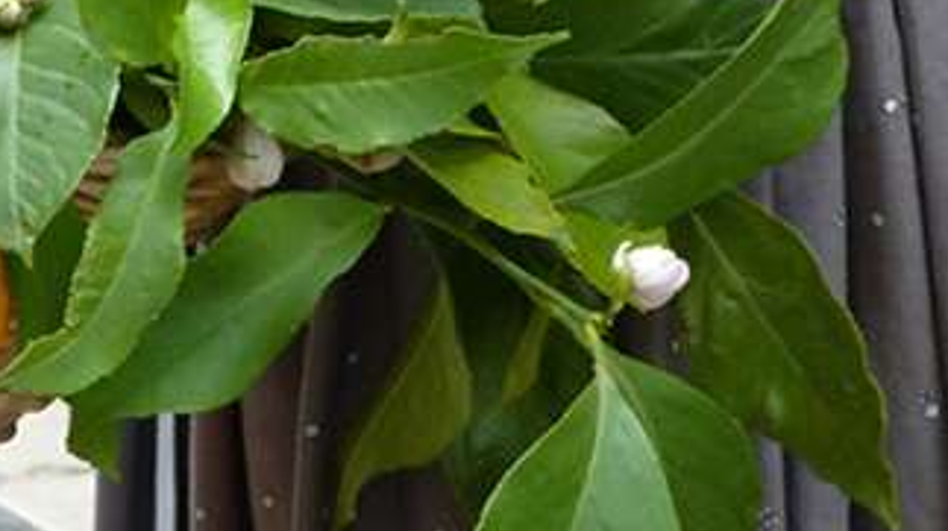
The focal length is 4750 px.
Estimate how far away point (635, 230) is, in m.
1.455
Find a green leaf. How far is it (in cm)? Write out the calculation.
Pixel: (785, 347)
Edge pixels: (699, 212), (893, 526)
Apparent size = sqrt((893 - 699)^2 + (526 - 212)^2) = 369 px
True size ≈ 11.7 cm
Depth = focal length * true size / apparent size = 4750 * 11.7 / 369 = 150.6 cm
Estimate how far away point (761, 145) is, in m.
1.468
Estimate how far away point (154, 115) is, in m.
1.416
